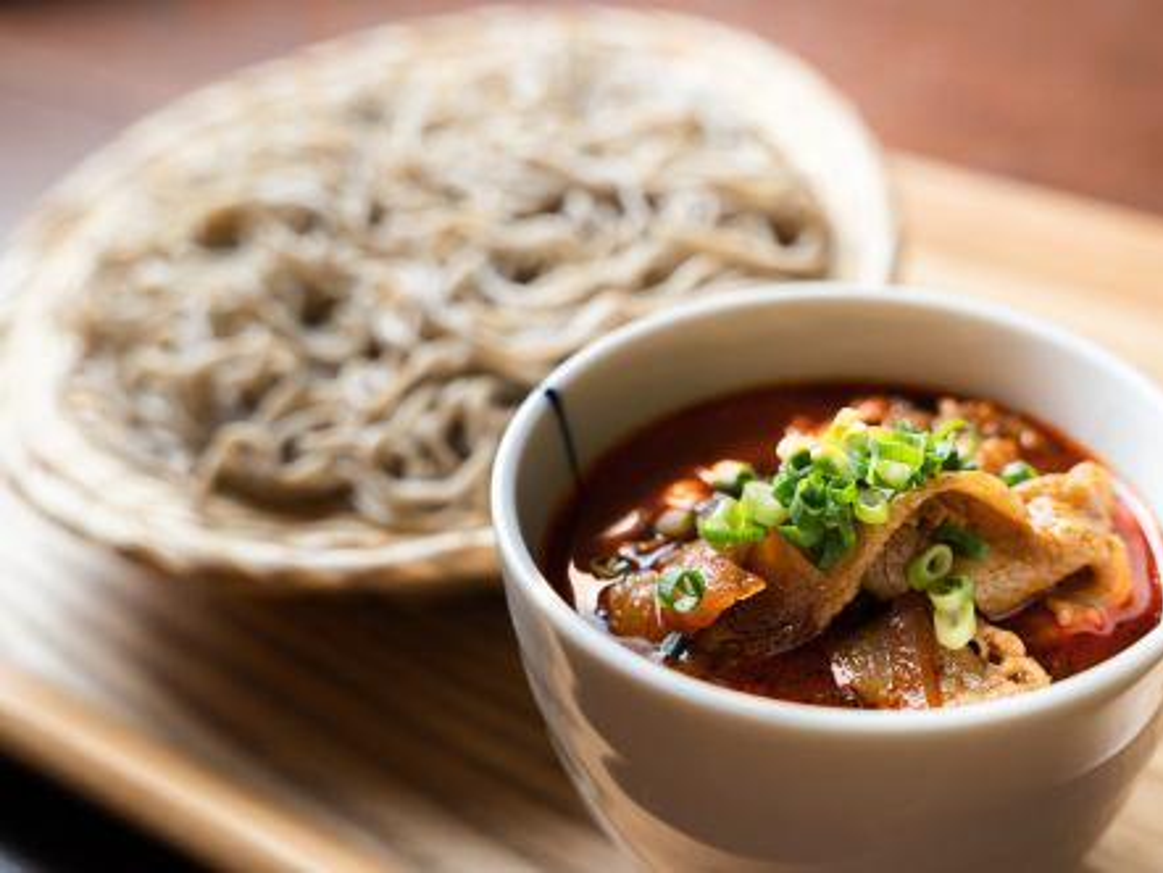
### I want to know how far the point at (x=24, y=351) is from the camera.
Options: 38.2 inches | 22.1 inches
22.1 inches

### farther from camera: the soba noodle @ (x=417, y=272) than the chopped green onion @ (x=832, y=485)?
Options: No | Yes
Yes

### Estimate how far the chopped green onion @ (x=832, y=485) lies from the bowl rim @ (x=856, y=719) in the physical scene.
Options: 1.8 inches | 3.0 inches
1.8 inches

